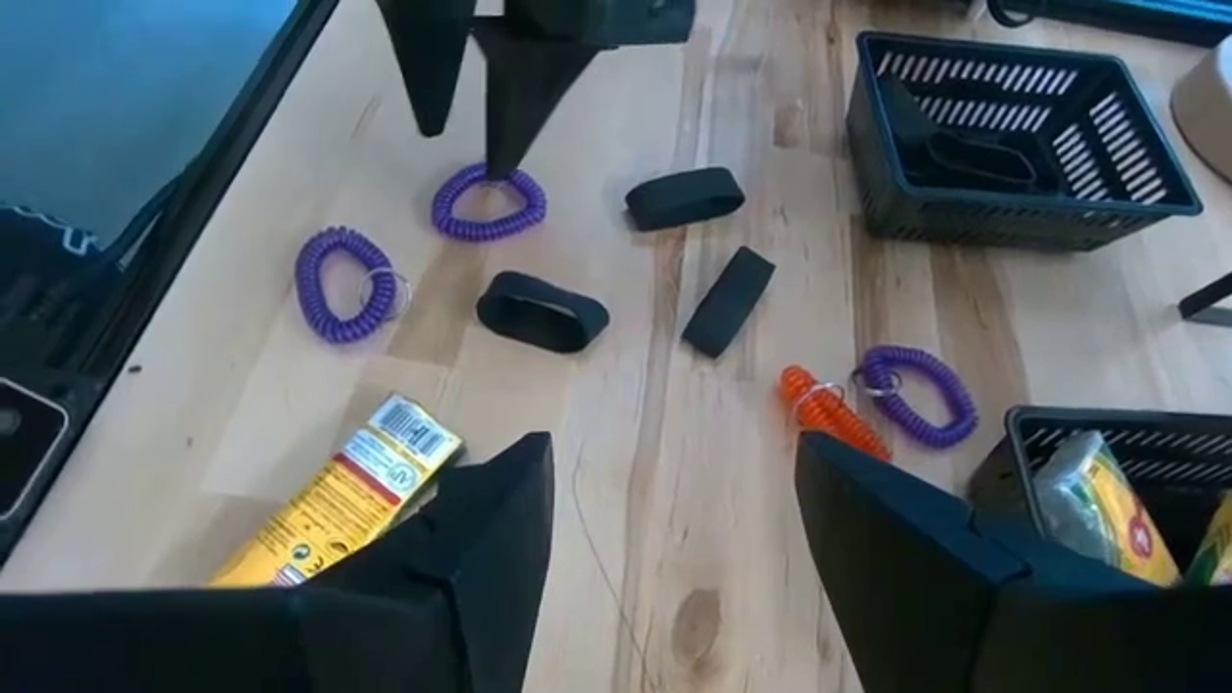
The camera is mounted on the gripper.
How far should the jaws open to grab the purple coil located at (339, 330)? To fit around the purple coil located at (339, 330), the fingers should spread 38 mm.
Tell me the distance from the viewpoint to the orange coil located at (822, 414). The orange coil located at (822, 414) lies at roughly 272 mm from the camera.
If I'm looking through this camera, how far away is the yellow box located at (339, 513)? Relative to the camera, the yellow box located at (339, 513) sits at a depth of 225 mm.
